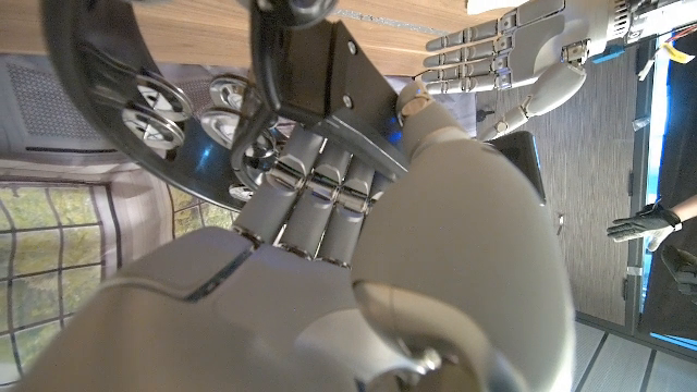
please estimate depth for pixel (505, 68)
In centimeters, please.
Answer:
It's 33.3 centimetres away.
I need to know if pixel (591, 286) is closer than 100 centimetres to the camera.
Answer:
no
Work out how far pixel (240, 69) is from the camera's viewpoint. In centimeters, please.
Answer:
Somewhere near 60.1 centimetres.
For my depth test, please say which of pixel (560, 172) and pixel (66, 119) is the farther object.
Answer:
Pixel (560, 172) lies farther out.
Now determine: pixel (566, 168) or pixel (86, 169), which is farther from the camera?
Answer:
Pixel (566, 168) is more distant.
